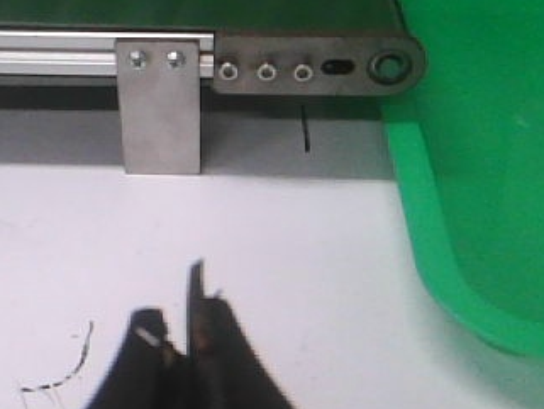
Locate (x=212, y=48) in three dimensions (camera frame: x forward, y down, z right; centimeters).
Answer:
(32.5, -6.1, -2.3)

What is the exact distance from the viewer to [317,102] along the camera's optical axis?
411 mm

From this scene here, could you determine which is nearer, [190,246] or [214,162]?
[190,246]

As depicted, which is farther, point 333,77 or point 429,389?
point 333,77

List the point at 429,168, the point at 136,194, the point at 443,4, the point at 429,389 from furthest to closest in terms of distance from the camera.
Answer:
the point at 443,4 > the point at 136,194 > the point at 429,168 > the point at 429,389

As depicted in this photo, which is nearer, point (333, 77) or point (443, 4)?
point (333, 77)

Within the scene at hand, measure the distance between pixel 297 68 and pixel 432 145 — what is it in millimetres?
96

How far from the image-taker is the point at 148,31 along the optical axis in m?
0.321

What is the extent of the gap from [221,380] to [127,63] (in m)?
0.250

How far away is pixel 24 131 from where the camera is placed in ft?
1.252

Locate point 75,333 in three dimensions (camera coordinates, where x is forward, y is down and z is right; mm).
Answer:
(298, 46, -71)

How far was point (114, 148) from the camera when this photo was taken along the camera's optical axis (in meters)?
0.375

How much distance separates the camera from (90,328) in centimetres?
30.1

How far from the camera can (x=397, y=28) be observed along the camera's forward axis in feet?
1.080

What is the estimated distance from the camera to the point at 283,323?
30.8cm

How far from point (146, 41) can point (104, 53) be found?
0.018m

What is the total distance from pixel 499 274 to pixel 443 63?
150 millimetres

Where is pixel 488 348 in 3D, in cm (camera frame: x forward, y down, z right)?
(30.6, 4.9, 7.4)

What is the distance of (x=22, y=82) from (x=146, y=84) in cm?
5.5

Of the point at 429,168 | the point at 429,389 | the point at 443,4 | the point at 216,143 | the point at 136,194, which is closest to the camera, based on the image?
the point at 429,389

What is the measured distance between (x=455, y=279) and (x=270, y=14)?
12.5 centimetres

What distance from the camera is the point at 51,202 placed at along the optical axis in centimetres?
34.8

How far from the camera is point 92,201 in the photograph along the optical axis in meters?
0.350
